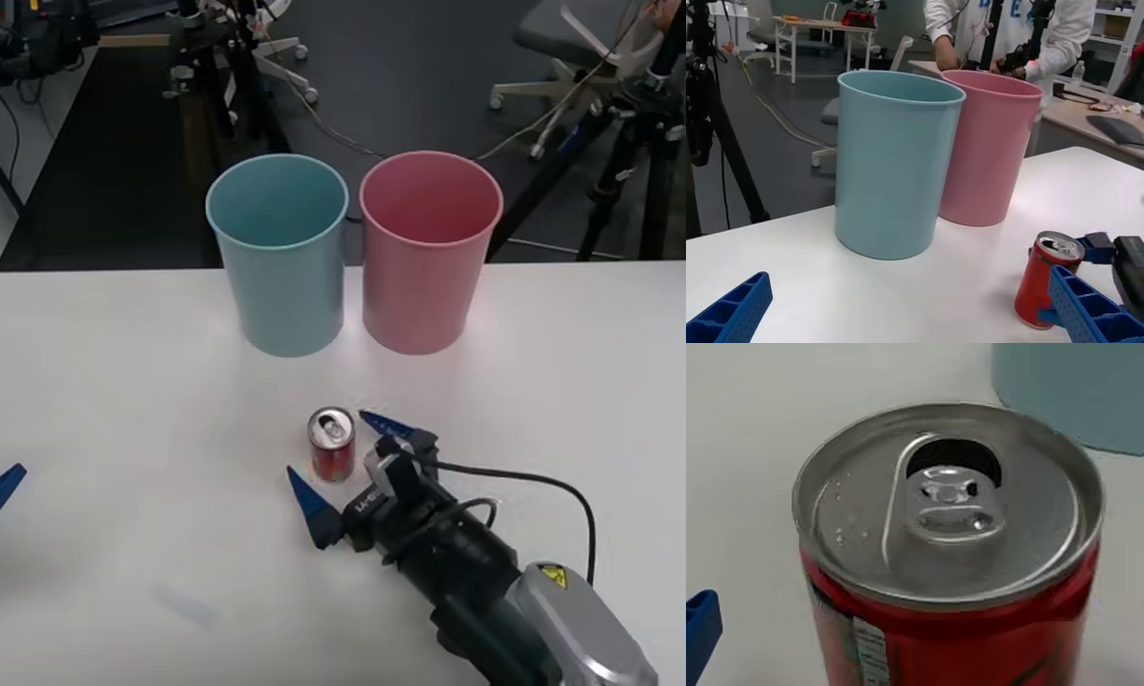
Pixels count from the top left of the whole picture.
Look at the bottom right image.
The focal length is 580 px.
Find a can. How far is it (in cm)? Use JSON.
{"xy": [952, 654], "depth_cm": 8.5}
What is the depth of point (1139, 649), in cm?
18.7
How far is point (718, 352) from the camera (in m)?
0.382
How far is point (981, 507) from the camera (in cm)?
9.6
